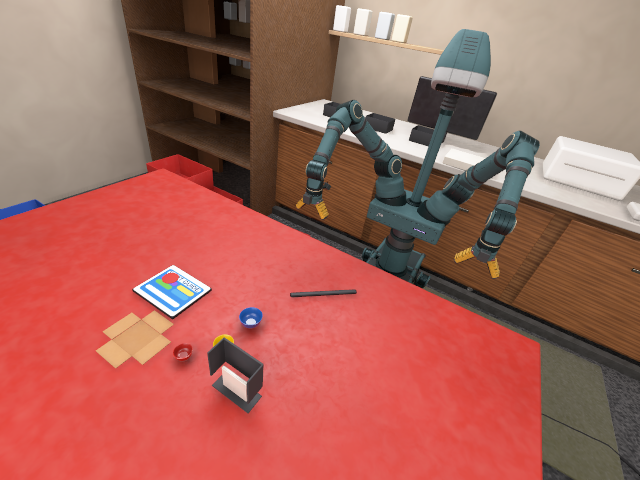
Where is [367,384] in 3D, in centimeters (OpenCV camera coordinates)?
(15.0, 45.6, 97.6)

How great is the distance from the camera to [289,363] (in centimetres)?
99.8

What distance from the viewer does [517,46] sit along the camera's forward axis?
8.863ft

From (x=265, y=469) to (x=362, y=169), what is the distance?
2077 millimetres

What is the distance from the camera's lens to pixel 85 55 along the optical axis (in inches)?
101.81

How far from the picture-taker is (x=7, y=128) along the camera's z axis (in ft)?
7.72

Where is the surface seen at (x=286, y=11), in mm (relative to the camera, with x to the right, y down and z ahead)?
(-239, -1628, 2205)

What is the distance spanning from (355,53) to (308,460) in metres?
3.73

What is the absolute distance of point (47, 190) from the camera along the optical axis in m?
2.74

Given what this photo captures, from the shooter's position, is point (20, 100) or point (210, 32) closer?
point (20, 100)

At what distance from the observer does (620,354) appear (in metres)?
2.23

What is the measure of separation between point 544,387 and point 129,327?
2.28 meters

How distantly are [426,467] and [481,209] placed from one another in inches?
68.75

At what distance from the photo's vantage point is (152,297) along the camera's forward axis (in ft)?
3.68

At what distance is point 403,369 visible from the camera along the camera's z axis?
1035mm

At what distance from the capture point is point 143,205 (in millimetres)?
1609

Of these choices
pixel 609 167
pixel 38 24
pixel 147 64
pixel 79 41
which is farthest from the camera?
pixel 147 64

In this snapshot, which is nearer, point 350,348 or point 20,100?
point 350,348

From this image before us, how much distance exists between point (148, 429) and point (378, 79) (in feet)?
11.86

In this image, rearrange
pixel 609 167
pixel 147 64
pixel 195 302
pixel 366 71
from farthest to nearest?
pixel 366 71, pixel 147 64, pixel 609 167, pixel 195 302

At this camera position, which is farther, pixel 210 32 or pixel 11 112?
pixel 210 32

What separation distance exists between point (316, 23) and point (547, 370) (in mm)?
3075

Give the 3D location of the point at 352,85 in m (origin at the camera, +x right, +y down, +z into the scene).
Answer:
(0.376, -1.788, 3.580)
